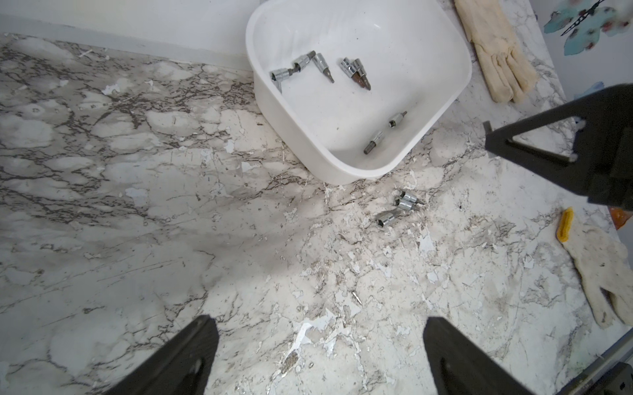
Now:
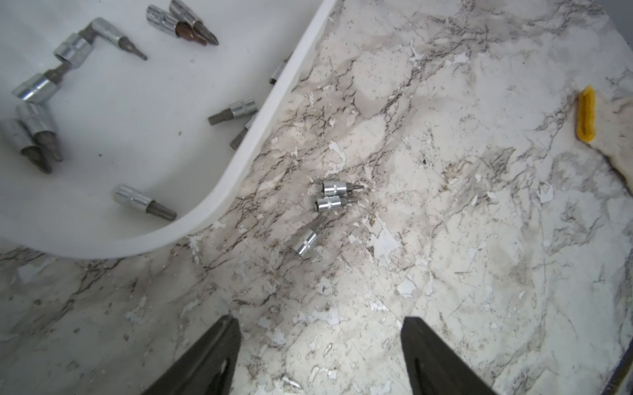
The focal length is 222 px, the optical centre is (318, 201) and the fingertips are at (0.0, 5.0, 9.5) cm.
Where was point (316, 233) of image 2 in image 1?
[393, 218]
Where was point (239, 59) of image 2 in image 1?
[377, 103]
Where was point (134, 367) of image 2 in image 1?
[280, 244]
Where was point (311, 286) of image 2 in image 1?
[380, 247]
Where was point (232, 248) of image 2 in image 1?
[345, 204]
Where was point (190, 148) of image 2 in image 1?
[341, 139]
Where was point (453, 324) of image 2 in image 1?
[454, 314]
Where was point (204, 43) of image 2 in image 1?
[363, 86]
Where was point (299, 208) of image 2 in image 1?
[385, 199]
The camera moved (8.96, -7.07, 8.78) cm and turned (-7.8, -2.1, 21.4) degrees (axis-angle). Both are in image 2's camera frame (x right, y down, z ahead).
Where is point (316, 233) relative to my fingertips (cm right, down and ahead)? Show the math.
Match in image 1: (393, 218)
Lens distortion: small
With the camera's turn undone = (393, 218) rotated by (7.8, 2.1, -21.4) degrees = (398, 158)
Disparity in x = 398 − 316 = 82 px
Pixels from centre = 398 − 318 = 80 px
Depth = (focal length × move right − pixels from centre × move ahead) ÷ disparity = (222 × 8.96 − 80 × 8.78) ÷ 82 = (1989.12 − 702.4) ÷ 82 = 1286.72 ÷ 82 = 15.7 cm
Right of the camera = (x − centre x) × depth ÷ focal length = (316 − 318) × 15.7 ÷ 222 = -0.1 cm
Down from the camera = (y − centre y) × depth ÷ focal length = (233 − 201) × 15.7 ÷ 222 = 2.3 cm
Offset = (right, down, depth) − fingertips = (-0.1, 2.3, 15.7) − (0.0, 5.0, 9.5) = (-0.1, -2.7, 6.2) cm
If I closed now, would that point be between the fingertips? no
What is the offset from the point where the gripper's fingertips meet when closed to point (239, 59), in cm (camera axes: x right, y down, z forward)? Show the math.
Match in image 1: (377, 103)
Lens distortion: small
With the camera's turn undone = (377, 103) rotated by (7.8, 2.1, -21.4) degrees = (341, 46)
Disparity in x = 341 − 239 = 102 px
Pixels from centre = 341 − 318 = 23 px
Depth = (focal length × move right − pixels from centre × move ahead) ÷ disparity = (222 × 8.96 − 23 × 8.78) ÷ 102 = (1989.12 − 201.94) ÷ 102 = 1787.18 ÷ 102 = 17.5 cm
Right of the camera ≈ -6.3 cm
Down from the camera ≈ -10.5 cm
Offset = (right, down, depth) − fingertips = (-6.3, -10.5, 17.5) − (0.0, 5.0, 9.5) = (-6.3, -15.5, 8.0) cm
If I closed now, would that point be between the fingertips? no
